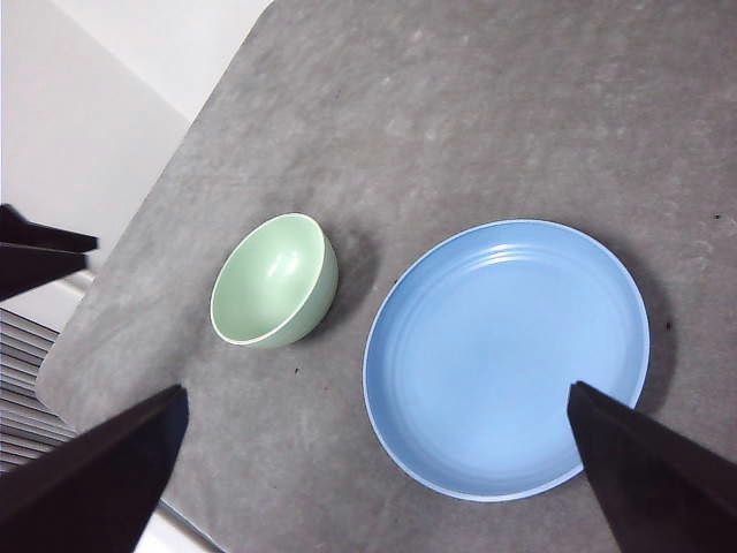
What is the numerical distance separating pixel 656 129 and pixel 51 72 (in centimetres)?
120.5

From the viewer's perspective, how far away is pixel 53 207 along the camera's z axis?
1.211 meters

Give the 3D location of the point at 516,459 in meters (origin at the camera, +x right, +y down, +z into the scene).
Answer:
(0.087, 0.115, 0.325)

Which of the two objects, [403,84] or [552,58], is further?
[403,84]

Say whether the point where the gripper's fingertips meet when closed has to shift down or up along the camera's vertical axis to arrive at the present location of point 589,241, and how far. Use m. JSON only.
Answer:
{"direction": "up", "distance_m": 0.052}

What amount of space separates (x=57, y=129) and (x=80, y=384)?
2.483 feet

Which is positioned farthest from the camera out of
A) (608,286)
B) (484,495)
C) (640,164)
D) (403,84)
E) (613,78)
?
(403,84)

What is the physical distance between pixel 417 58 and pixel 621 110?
0.271 meters

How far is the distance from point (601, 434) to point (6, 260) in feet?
1.090

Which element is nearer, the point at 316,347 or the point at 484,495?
the point at 484,495

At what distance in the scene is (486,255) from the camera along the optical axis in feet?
1.326

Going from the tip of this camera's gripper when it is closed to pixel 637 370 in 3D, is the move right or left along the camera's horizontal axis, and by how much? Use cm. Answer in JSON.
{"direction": "right", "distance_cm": 14.7}

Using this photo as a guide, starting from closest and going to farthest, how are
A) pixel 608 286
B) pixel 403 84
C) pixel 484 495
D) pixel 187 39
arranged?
pixel 484 495 < pixel 608 286 < pixel 403 84 < pixel 187 39

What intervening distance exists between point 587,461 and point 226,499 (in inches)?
15.83

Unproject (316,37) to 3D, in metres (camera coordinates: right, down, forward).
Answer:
(-0.092, -0.356, 0.780)

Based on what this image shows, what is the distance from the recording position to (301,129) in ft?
2.208

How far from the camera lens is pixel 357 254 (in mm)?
503

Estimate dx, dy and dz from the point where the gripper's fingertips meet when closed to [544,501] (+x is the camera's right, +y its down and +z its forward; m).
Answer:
(0.099, 0.106, 0.189)

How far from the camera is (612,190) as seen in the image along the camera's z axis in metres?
0.387

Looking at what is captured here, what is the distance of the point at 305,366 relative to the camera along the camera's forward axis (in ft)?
1.531

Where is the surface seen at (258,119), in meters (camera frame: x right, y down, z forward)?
(-0.172, -0.225, 0.752)

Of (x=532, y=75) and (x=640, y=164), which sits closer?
(x=640, y=164)

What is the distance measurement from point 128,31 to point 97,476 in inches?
49.38

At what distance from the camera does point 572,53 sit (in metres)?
0.475

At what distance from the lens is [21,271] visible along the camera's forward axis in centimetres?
31.1

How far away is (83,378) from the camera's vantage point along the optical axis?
26.16 inches

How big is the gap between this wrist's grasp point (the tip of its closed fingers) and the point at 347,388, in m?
0.314
